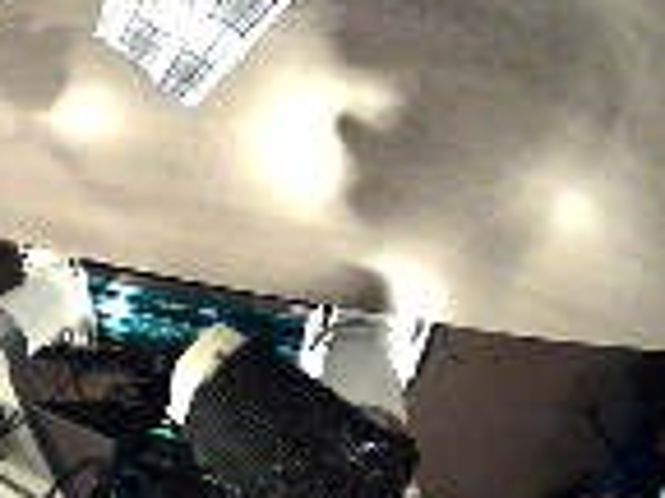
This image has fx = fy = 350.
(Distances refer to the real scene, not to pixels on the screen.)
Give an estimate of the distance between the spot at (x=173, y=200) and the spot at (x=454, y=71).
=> approximately 24.5 cm
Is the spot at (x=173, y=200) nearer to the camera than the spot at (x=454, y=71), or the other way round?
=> the spot at (x=454, y=71)
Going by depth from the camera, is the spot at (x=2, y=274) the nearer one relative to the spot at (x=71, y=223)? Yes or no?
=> no
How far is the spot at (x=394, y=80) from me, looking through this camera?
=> approximately 24.6 cm
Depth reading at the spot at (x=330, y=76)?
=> approximately 24.6 cm
